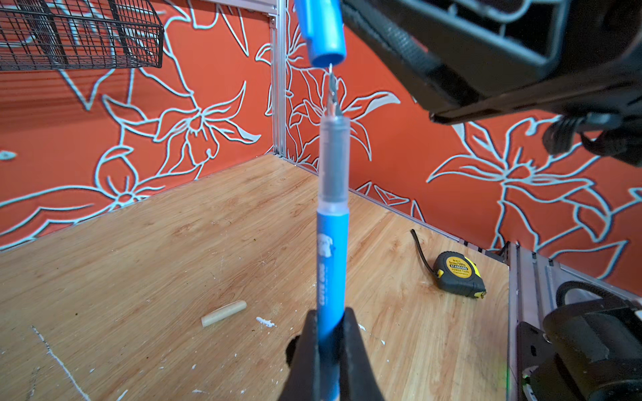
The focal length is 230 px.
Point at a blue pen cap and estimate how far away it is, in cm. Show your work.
Pixel: (319, 13)
Edges: (302, 35), (342, 28)
Apparent span = √((342 - 302)² + (35 - 28)²) = 41 px
Physical span ≈ 1.3 cm
Depth = focal length × physical span / apparent span = 230 × 1.3 / 41 = 7.3 cm
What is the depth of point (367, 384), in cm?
6.1
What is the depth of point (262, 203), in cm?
54.8
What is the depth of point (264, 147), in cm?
80.2
